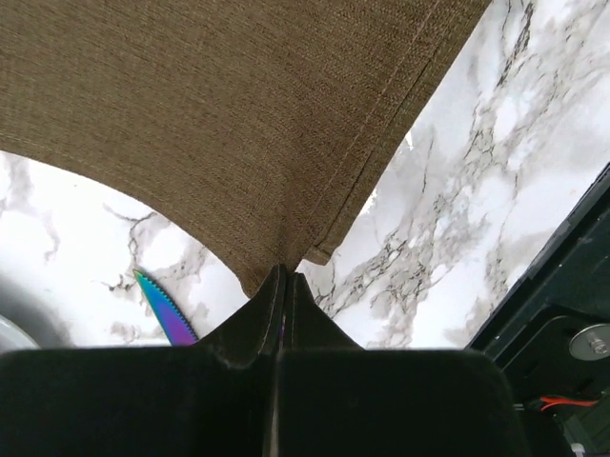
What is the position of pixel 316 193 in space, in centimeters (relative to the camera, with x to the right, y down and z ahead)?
(0.4, -1.8, 16.9)

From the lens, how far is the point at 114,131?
0.168 meters

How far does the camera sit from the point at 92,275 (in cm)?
21.8

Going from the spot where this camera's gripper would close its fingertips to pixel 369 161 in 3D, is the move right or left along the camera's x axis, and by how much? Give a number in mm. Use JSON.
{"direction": "right", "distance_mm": 33}

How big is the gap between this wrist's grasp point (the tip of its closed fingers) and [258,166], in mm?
56

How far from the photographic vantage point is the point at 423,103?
0.506 ft

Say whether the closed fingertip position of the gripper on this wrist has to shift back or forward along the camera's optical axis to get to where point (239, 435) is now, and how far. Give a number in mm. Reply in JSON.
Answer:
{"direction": "back", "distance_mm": 91}

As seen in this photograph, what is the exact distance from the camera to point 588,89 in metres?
0.156

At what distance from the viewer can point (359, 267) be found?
0.680ft

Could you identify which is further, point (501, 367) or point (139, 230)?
point (501, 367)

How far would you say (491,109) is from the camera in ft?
0.532

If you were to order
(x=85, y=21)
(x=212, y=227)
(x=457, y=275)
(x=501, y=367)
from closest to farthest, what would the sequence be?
(x=85, y=21) → (x=212, y=227) → (x=457, y=275) → (x=501, y=367)

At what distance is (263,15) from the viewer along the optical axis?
142 millimetres

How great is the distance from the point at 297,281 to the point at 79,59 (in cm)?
13.1

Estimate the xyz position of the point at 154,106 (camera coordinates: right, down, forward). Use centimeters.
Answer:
(-6.7, -5.6, 16.3)

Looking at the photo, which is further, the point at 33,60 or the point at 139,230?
the point at 139,230

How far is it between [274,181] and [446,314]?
132mm

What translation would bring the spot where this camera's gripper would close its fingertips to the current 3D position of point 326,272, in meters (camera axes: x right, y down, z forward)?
(0.017, 0.004, 0.061)

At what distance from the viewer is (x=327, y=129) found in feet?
0.525

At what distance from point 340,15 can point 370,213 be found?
0.090 metres

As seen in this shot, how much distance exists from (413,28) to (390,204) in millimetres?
79

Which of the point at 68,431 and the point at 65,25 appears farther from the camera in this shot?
the point at 65,25

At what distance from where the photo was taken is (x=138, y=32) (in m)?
0.149

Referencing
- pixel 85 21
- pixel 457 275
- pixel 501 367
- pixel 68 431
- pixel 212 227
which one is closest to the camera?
pixel 68 431

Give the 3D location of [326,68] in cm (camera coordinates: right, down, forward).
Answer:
(0.8, -6.6, 14.9)

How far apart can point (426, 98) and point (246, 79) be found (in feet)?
0.246

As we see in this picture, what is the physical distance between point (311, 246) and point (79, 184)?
0.401ft
